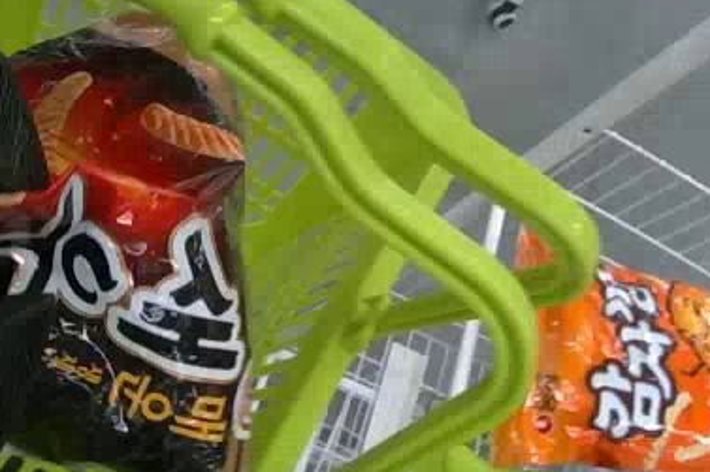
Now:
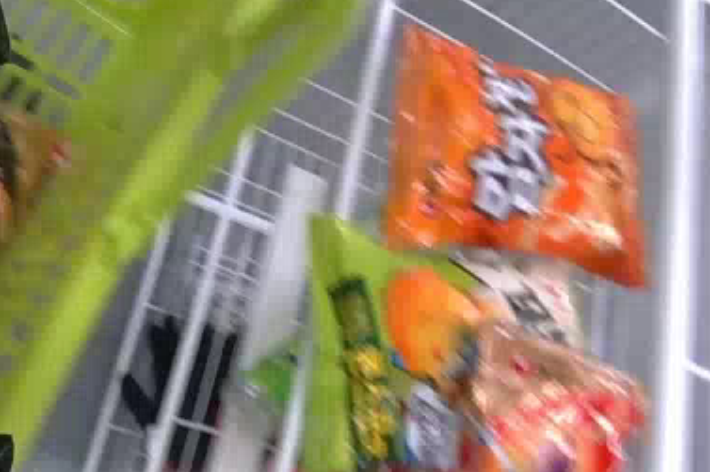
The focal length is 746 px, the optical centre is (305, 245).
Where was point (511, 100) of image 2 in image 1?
[631, 310]
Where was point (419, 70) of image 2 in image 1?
hidden
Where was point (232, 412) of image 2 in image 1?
out of view
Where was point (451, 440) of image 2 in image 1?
out of view
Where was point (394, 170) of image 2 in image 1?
hidden
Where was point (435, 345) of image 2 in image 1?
out of view
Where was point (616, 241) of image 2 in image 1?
out of view
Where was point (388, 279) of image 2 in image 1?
out of view
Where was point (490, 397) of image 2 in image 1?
out of view
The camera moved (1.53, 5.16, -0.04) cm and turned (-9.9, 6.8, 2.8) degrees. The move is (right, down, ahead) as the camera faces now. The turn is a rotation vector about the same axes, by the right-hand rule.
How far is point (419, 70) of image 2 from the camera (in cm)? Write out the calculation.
Same point in image 1: hidden, so can't triangulate
Depth ≈ 55.0 cm
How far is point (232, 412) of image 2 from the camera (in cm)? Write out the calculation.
Same point in image 1: out of view, so can't triangulate
Depth ≈ 73.2 cm
